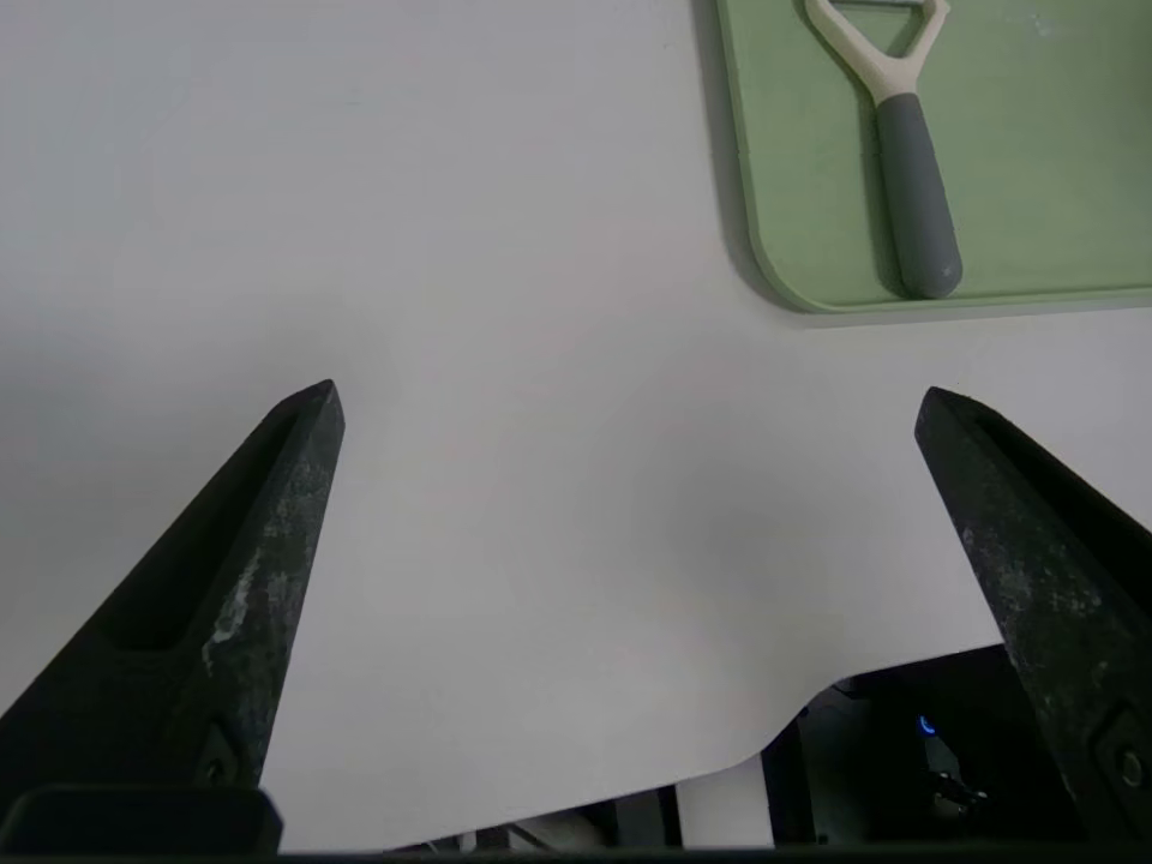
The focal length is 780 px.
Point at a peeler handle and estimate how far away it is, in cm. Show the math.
Position in the image: (907, 157)
Edges: (896, 95), (936, 297)
Size in the image = sqrt((936 - 896)^2 + (297 - 95)^2) = 206 px
Physical size: about 8.6 cm
Distance from the camera = focal length * physical size / size in the image = 780 * 8.6 / 206 = 32.6 cm
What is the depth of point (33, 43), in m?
0.25
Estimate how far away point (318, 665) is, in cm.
25.2
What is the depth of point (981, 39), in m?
0.35
